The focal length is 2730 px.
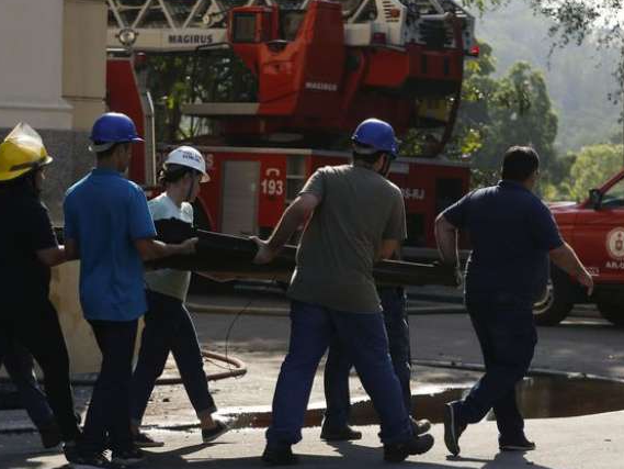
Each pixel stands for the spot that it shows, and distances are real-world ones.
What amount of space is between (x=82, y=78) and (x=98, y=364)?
7.20 feet

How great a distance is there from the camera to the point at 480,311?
14577mm

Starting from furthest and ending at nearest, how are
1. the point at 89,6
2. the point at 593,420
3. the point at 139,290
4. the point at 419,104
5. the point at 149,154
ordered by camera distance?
1. the point at 419,104
2. the point at 149,154
3. the point at 89,6
4. the point at 593,420
5. the point at 139,290

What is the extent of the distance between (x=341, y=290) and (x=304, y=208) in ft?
1.65

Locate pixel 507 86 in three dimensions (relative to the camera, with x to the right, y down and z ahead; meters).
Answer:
(4.89, -3.71, 68.29)

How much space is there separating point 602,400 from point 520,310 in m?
4.52

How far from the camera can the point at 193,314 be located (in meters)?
28.7

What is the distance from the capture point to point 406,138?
36563mm

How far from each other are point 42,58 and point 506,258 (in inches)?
244

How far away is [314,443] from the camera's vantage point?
14971mm

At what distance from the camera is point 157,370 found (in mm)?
14667

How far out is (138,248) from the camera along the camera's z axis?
1312 centimetres

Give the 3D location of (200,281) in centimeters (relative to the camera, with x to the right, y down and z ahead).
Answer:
(-139, 59, 3396)

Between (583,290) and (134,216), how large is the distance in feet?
47.7

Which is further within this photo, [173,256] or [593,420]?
[593,420]

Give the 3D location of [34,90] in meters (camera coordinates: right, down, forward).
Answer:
(-1.99, -1.03, 19.61)

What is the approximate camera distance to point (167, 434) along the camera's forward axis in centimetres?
1559

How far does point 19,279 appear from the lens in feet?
43.5

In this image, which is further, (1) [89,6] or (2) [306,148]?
(2) [306,148]

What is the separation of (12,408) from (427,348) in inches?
303

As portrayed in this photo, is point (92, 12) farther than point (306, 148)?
No

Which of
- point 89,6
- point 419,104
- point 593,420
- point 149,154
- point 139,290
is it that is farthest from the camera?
point 419,104

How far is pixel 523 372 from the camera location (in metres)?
14.5
